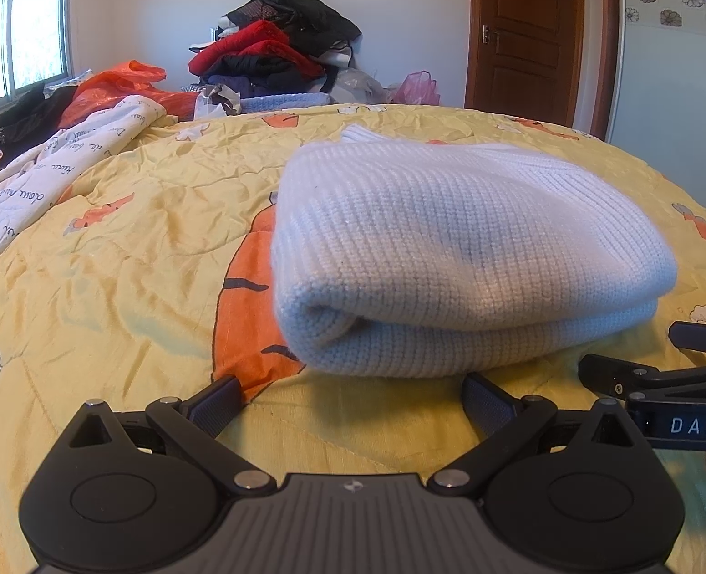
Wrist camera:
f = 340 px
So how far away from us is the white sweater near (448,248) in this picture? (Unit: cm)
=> I'd say 13.6 centimetres.
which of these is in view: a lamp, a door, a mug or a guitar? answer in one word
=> door
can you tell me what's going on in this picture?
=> a black two-fingered gripper is in front of a folded white ribbed knit on a yellow patterned bedspread, with a pile of clothes and a brown door in the background.
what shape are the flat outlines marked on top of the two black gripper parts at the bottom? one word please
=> oval
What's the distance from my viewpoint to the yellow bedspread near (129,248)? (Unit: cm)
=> Close to 22.9 centimetres.
